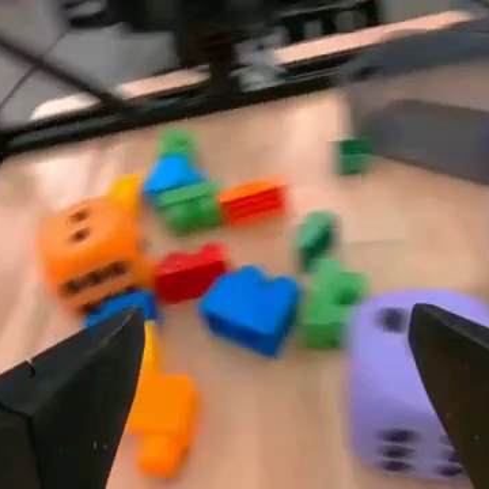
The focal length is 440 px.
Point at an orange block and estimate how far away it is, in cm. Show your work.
Location: (250, 201)
Edge pixels: (221, 209), (283, 193)
Span in the image = sqrt((283 - 221)^2 + (209 - 193)^2) = 64 px
Physical span: about 6.2 cm
Distance = focal length * physical span / span in the image = 440 * 6.2 / 64 = 42.6 cm
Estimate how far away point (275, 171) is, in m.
0.500
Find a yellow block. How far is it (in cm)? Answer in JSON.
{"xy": [129, 184], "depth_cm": 50.2}
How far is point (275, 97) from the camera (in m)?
0.622
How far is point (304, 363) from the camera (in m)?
0.320
